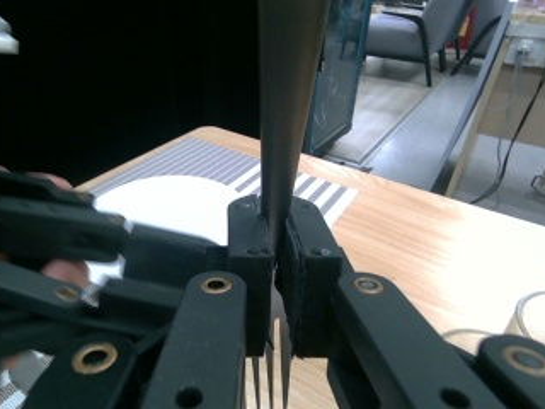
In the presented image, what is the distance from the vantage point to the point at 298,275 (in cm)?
7.7

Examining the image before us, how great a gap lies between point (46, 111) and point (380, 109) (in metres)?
2.176

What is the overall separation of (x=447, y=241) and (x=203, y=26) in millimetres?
1295

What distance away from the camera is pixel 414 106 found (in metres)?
2.694

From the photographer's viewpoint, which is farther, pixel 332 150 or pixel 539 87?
pixel 332 150

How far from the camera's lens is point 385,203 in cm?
48.1

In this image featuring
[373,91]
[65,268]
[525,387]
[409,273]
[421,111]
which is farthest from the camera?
[373,91]

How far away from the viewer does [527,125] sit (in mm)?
1405

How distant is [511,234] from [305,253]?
1.475 feet

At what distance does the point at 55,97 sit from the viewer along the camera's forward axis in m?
1.009

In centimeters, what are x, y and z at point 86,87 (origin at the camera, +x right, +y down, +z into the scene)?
(-57.5, -36.0, 108.9)

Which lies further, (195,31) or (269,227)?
(195,31)

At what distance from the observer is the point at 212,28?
1.396 m

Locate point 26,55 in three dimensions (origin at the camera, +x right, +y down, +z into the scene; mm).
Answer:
(-643, -390, 905)

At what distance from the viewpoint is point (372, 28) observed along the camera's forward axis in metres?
2.942

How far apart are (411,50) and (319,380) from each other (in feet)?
10.471

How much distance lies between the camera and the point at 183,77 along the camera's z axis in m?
1.448

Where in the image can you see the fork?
(292, 87)
